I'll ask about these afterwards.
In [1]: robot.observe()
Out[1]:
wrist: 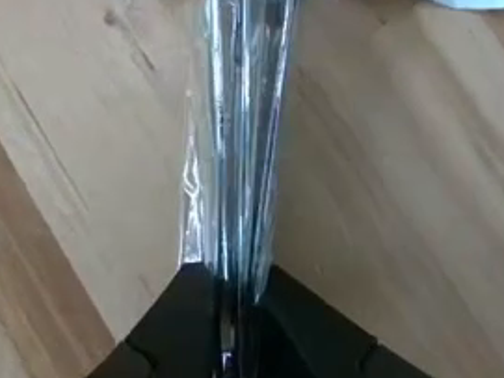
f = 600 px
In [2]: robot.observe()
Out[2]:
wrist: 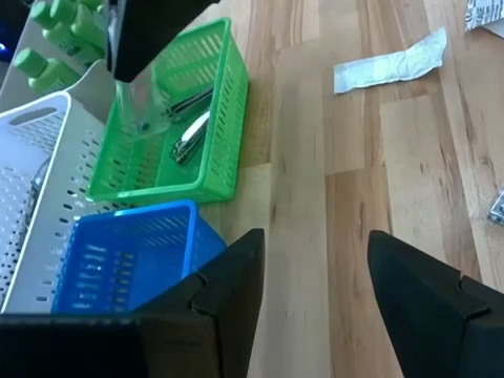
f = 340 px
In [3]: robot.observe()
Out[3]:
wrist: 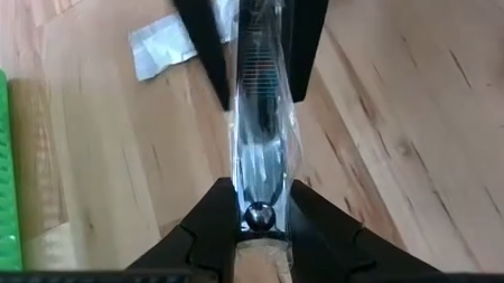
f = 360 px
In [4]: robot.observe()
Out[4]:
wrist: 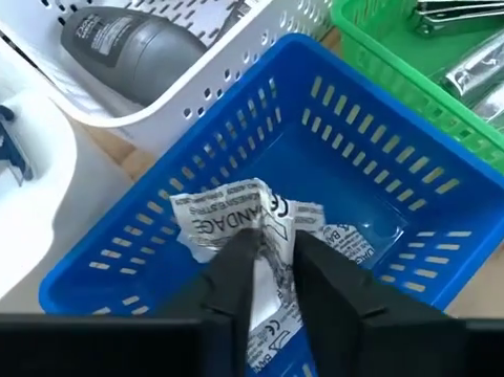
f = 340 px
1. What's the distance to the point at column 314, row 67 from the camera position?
From the viewpoint of this photo, the point at column 314, row 67 is 14.7 cm away.
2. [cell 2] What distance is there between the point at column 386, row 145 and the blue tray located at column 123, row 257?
The blue tray located at column 123, row 257 lies at a distance from the point at column 386, row 145 of about 22.3 cm.
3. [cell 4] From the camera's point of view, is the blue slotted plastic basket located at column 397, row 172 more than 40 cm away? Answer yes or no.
No.
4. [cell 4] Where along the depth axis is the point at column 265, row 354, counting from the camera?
The depth at the point at column 265, row 354 is 16.3 cm.
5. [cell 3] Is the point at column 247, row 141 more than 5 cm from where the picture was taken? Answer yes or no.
Yes.
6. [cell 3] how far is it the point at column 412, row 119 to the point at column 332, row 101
The vector from the point at column 412, row 119 to the point at column 332, row 101 has a length of 3.0 cm.
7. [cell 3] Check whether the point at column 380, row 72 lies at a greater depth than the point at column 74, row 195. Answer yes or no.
No.
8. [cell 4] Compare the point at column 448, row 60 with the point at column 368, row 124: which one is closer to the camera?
Between the point at column 448, row 60 and the point at column 368, row 124, the lens is nearest to the point at column 368, row 124.
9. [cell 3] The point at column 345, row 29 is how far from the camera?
The point at column 345, row 29 has a depth from the camera of 15.4 cm.
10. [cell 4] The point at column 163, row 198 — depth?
By my estimate, the point at column 163, row 198 is 15.0 cm from the camera.
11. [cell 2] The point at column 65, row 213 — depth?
From where the picture was taken, the point at column 65, row 213 is about 26.3 cm away.
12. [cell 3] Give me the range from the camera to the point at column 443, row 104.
The depth at the point at column 443, row 104 is 13.7 cm.
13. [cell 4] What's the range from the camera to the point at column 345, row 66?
The z-distance from the camera to the point at column 345, row 66 is 13.8 cm.
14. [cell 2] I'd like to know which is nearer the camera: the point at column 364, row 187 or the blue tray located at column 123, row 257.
Measured from the camera, the closer of the point at column 364, row 187 and the blue tray located at column 123, row 257 is the point at column 364, row 187.
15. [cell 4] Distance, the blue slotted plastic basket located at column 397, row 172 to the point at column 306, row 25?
Taking depth into account, the blue slotted plastic basket located at column 397, row 172 and the point at column 306, row 25 are 7.8 cm apart.
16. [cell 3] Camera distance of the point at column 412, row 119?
The camera sees the point at column 412, row 119 at a depth of 13.8 cm.
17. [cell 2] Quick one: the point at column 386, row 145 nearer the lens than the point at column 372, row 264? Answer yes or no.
No.
